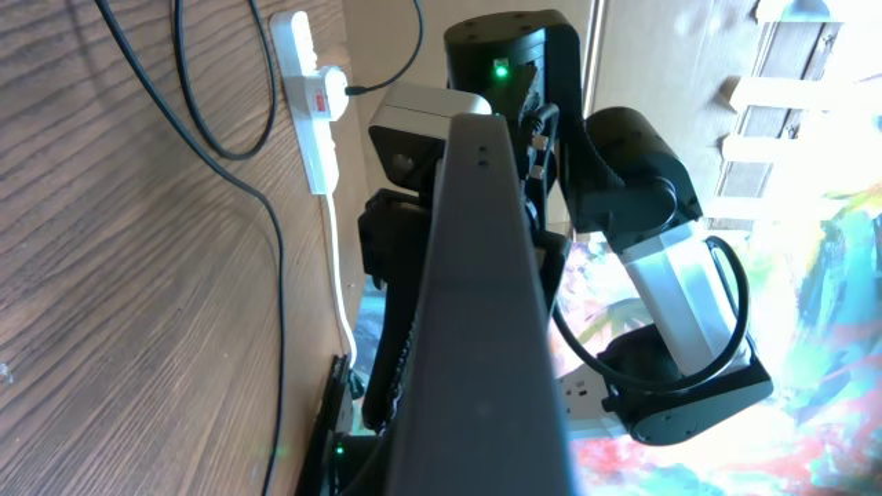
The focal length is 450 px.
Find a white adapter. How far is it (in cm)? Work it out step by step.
Position in the image: (313, 87)
Edges: (289, 106), (344, 93)
Size in the image = sqrt((344 - 289)^2 + (106 - 93)^2) = 57 px
Actual size: about 6.1 cm
Depth = focal length * actual size / size in the image = 450 * 6.1 / 57 = 48.2 cm
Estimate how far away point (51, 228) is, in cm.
19.5
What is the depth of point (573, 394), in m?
0.428
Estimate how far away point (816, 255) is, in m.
1.047
